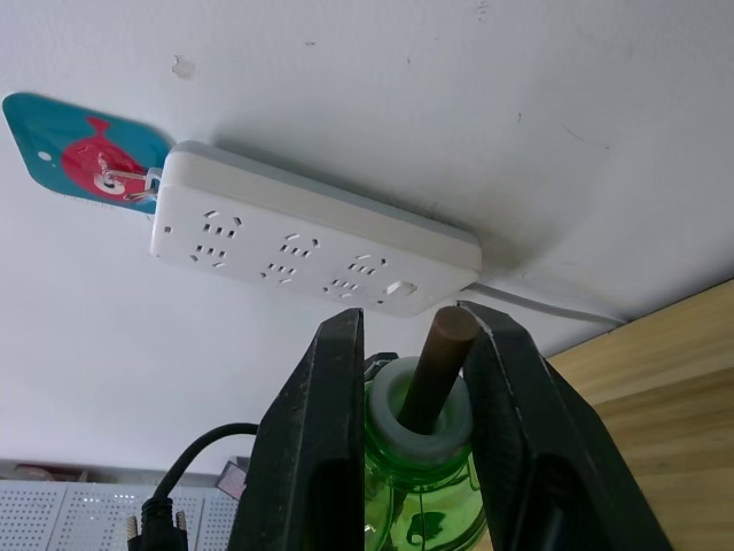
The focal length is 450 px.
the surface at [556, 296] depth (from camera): 33.9cm
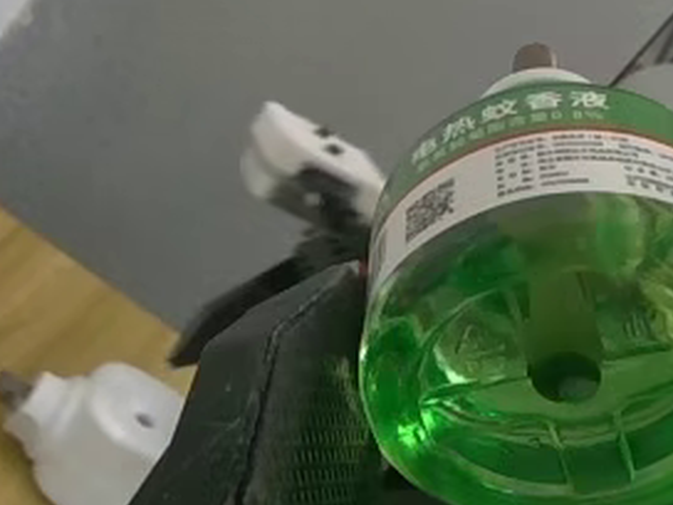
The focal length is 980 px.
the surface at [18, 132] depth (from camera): 77.8cm
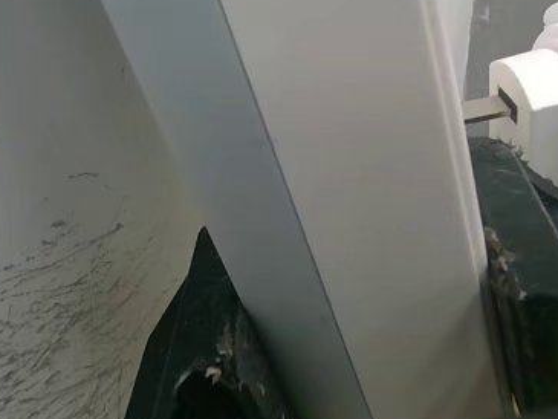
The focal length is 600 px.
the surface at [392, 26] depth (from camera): 5.2cm
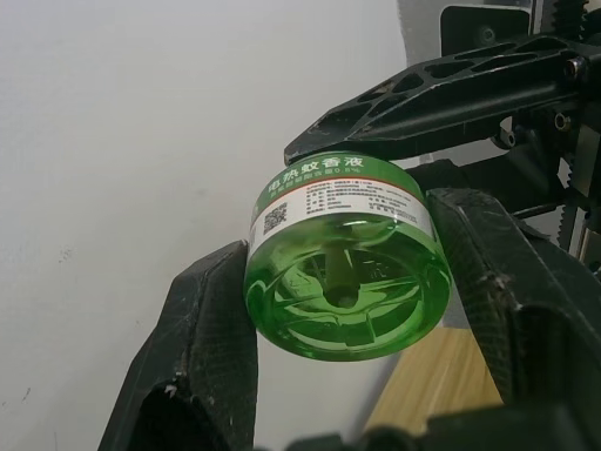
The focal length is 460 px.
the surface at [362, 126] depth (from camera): 10.7cm
